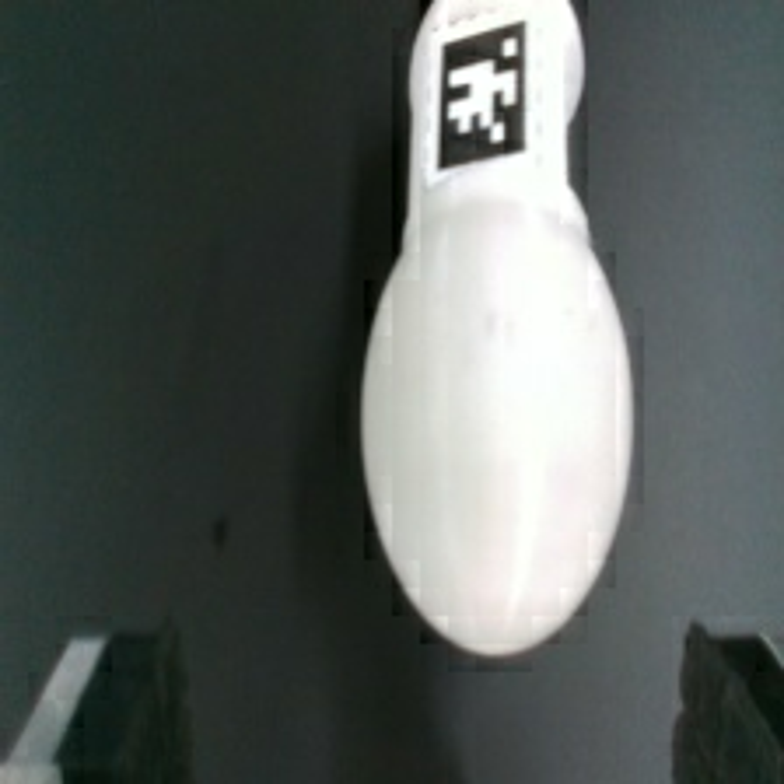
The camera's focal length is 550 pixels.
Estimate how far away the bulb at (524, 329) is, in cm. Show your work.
Real size ≈ 5.3 cm
Edges: (372, 329), (621, 329)
Size in the image = 621 − 372 = 249 px
Distance = focal length × real size / size in the image = 550 × 5.3 / 249 = 11.7 cm
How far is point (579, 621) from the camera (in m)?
0.153
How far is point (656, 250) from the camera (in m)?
0.167
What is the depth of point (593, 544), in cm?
11.2
